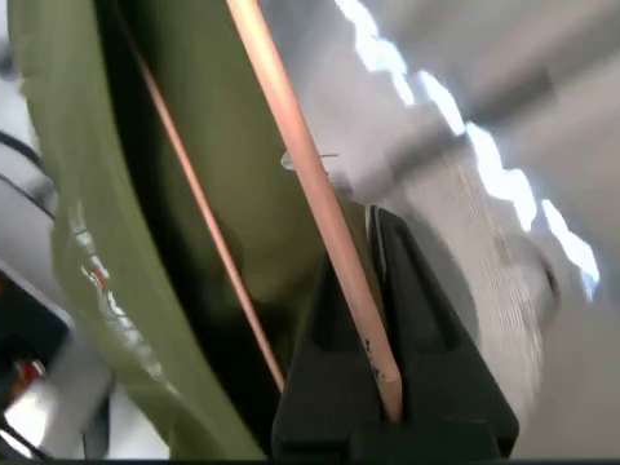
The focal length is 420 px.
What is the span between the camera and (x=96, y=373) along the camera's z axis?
25.60 inches

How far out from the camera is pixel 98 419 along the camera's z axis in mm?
662

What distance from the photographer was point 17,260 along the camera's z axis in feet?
2.15

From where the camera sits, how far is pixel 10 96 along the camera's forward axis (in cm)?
91.5

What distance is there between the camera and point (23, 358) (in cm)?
61.6

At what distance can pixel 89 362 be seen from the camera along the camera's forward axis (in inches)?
25.66

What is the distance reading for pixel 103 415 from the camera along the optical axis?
26.35 inches

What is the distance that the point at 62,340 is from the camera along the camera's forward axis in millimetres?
640
